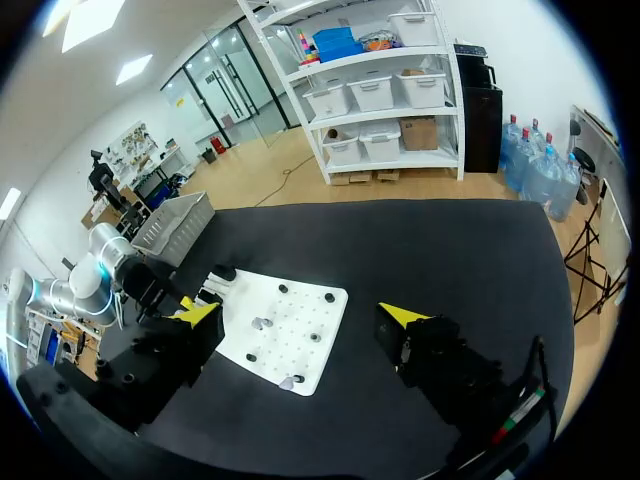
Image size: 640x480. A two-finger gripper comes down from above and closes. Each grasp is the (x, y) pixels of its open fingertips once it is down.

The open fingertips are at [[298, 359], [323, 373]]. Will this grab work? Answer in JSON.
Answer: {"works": false, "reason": "misses"}

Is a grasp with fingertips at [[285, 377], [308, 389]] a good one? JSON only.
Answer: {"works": true}

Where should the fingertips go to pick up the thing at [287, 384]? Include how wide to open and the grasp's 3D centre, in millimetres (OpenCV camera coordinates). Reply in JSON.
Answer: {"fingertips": [[287, 375], [308, 391]], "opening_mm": 35, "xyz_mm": [-12, 185, 213]}

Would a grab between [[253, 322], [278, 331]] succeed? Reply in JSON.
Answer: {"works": true}

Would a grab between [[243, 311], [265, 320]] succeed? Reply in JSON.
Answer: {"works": false, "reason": "finger_hits_object"}

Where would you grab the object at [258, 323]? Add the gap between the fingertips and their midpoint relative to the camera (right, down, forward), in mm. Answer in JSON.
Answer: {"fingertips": [[258, 344], [273, 308]], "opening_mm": 61, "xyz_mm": [-60, 137, 286]}

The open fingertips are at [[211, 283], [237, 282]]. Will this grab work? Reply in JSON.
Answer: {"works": false, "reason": "slips"}

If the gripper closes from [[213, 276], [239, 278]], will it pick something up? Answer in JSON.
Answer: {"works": true}

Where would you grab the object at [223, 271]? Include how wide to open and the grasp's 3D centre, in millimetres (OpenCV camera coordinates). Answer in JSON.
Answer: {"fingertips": [[223, 288], [233, 263]], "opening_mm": 57, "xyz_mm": [-154, 84, 390]}

